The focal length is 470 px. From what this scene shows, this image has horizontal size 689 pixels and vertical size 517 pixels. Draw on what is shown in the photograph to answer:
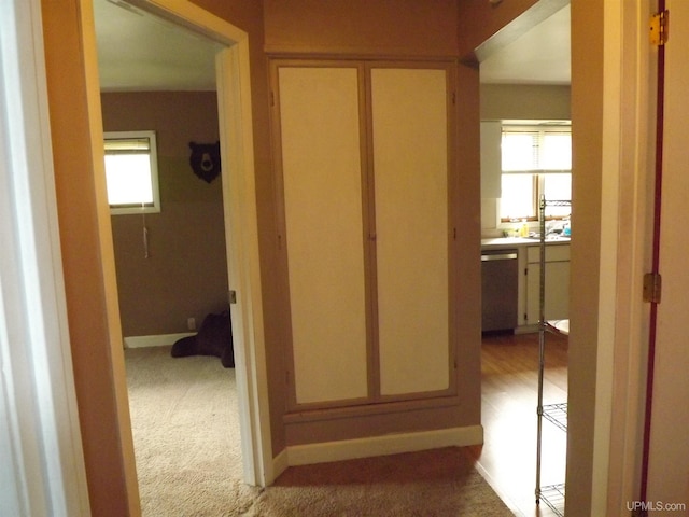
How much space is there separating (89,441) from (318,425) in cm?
143

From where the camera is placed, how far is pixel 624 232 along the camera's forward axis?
4.52ft

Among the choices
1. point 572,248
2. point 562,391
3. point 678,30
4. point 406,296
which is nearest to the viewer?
point 678,30

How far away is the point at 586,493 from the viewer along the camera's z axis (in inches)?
63.2

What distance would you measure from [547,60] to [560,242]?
171 cm

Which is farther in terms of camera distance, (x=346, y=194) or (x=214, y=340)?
(x=214, y=340)

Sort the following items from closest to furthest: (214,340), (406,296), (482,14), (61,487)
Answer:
1. (61,487)
2. (482,14)
3. (406,296)
4. (214,340)

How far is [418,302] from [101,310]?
1.67 meters

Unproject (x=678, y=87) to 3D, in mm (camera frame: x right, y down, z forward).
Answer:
(914, -467, 1291)

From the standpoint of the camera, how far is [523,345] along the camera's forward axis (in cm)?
446

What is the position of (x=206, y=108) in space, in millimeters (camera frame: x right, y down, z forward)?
(-1344, -1459, 4586)

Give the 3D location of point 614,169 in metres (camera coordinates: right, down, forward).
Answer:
(0.79, -0.26, 1.38)

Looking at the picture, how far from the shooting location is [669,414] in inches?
55.6

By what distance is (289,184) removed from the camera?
238 centimetres

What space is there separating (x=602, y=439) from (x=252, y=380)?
1475mm

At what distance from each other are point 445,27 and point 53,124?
6.39ft

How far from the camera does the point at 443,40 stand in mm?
2424

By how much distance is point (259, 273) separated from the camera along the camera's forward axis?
7.36 feet

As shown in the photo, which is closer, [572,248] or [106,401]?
[106,401]

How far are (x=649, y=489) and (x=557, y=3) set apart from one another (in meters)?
1.63

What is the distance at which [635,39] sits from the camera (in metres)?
1.32

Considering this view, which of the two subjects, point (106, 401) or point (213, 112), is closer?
point (106, 401)

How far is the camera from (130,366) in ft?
13.6
